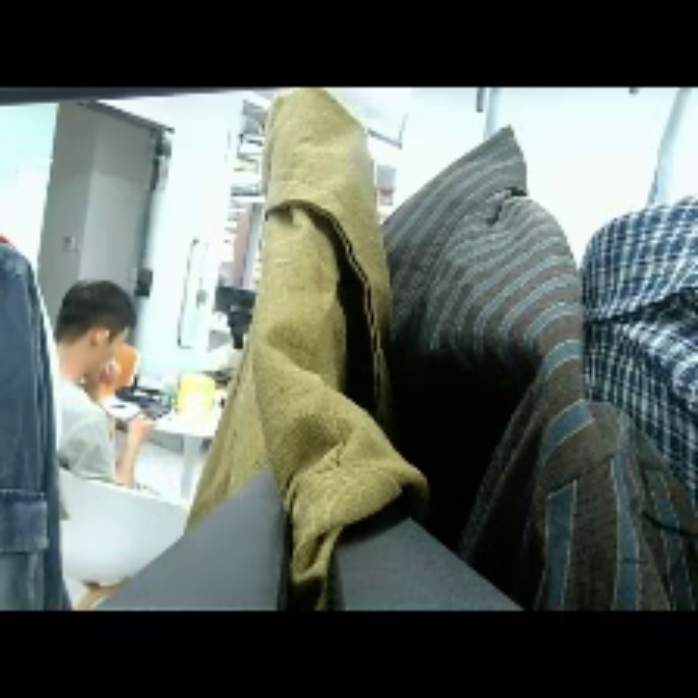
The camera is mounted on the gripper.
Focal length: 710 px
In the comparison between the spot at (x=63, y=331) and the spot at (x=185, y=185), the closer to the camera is the spot at (x=63, y=331).
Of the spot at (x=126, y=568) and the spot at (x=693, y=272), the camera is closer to the spot at (x=693, y=272).
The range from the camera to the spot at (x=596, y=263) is 30 centimeters.
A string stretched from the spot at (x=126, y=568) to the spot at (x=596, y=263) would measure 160 centimeters.
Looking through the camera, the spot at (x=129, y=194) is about 501 centimeters away.
